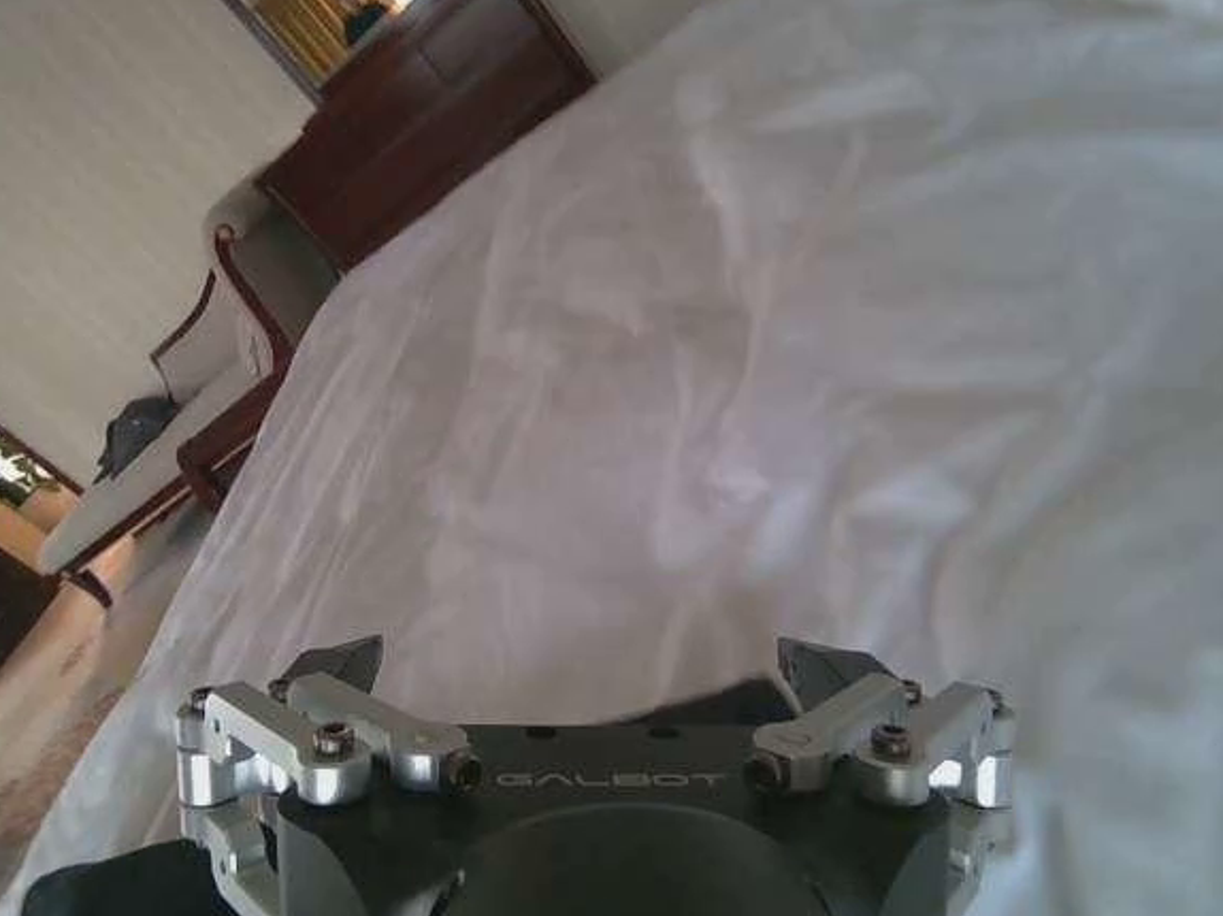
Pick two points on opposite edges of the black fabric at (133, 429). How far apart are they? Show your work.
True span: about 45.1 cm
Edges: (99, 464), (166, 396)
Apparent span = sqrt((166 - 99)^2 + (464 - 396)^2) = 95 px
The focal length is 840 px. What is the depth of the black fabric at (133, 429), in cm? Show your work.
Depth = focal length * true span / apparent span = 840 * 45.1 / 95 = 398.8 cm
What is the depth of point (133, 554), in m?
4.145
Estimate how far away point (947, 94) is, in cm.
54.0
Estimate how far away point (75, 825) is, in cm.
65.7
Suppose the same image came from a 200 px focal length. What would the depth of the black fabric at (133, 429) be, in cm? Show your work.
Depth = focal length * true span / apparent span = 200 * 45.1 / 95 = 94.9 cm
